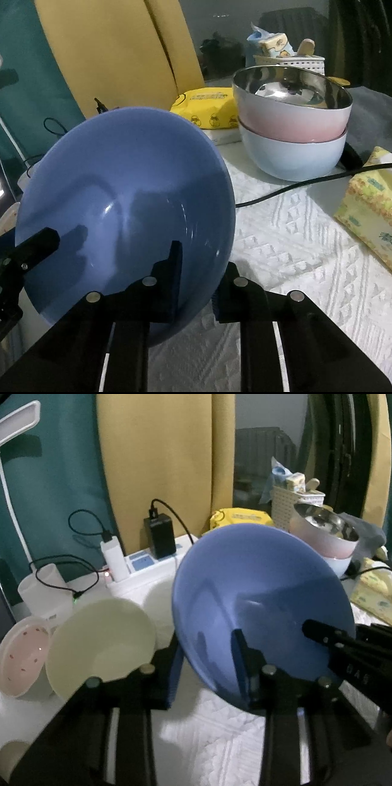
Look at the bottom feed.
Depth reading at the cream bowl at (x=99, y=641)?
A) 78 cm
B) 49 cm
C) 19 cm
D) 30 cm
C) 19 cm
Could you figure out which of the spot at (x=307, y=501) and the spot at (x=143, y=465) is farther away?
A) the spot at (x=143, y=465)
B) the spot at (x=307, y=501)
B) the spot at (x=307, y=501)
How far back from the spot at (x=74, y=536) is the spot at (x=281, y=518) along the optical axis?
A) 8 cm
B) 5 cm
A) 8 cm
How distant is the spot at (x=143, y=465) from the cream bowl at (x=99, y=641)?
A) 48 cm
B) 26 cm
B) 26 cm
